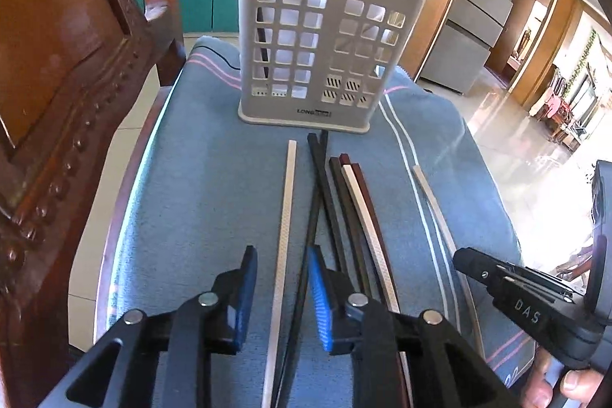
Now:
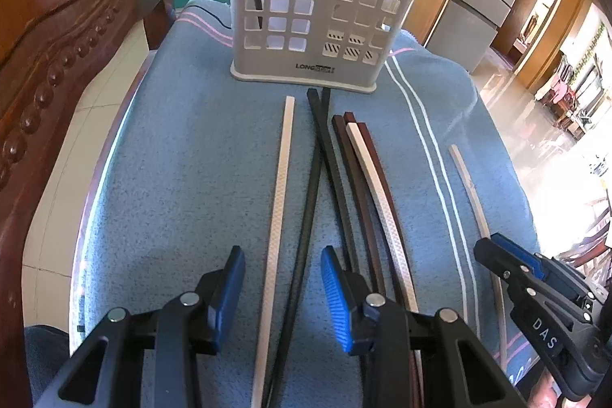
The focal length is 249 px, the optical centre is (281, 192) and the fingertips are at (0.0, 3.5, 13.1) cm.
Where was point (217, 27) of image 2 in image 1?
[225, 69]
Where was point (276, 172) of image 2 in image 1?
[281, 209]
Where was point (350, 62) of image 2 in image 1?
[346, 107]
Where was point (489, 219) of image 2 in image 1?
[472, 244]
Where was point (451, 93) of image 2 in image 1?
[439, 128]
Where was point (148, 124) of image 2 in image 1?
[169, 165]
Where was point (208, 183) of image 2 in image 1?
[223, 220]
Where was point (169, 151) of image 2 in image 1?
[188, 190]
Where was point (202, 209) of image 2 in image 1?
[219, 243]
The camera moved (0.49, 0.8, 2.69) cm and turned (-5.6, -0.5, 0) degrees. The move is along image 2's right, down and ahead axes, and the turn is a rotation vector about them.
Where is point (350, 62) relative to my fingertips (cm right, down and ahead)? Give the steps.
Same point in image 1: (346, 107)
Lens distortion: too large to triangulate
Depth ≈ 18.4 cm
Right of the camera ≈ 5.9 cm
Down from the camera ≈ -11.0 cm
Offset = (right, down, depth) - fingertips = (5.9, -11.0, 18.4) - (0.0, 3.5, 13.1) = (5.9, -14.5, 5.3) cm
Is that point where the fingertips would close? no
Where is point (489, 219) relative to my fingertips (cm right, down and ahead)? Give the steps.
Same point in image 1: (472, 244)
Lens distortion: too large to triangulate
Depth ≈ 15.5 cm
Right of the camera ≈ 17.7 cm
Down from the camera ≈ 2.3 cm
Offset = (right, down, depth) - fingertips = (17.7, 2.3, 15.5) - (0.0, 3.5, 13.1) = (17.7, -1.2, 2.4) cm
Is that point where the fingertips would close? no
